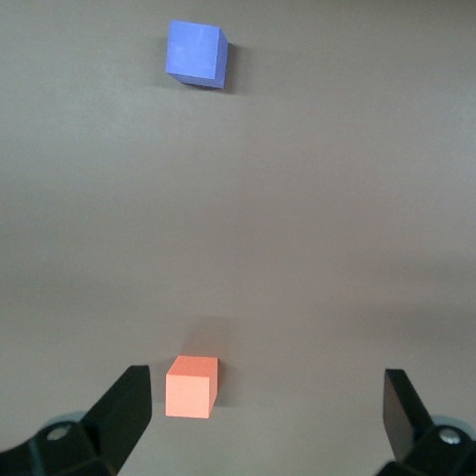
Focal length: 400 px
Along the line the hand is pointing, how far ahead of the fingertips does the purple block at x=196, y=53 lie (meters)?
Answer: Along where the gripper points, the separation between its tips and the purple block at x=196, y=53 is 0.337 m.
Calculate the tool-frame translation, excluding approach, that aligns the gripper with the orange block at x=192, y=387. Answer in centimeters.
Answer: To center the orange block at x=192, y=387 on the tool axis, the gripper moves 13.0 cm to the left and 19.9 cm down.
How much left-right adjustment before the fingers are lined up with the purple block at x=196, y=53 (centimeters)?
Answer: To line the gripper up with the purple block at x=196, y=53, it needs to move 10.6 cm to the left.
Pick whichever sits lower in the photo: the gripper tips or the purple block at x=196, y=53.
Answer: The gripper tips are lower in the photo.
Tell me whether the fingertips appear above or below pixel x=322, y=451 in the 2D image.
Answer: The fingertips appear above pixel x=322, y=451 in the 2D image.
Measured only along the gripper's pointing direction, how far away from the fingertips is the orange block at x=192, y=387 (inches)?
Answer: The gripper's remaining advance to be level with the orange block at x=192, y=387 is 14.3 in.
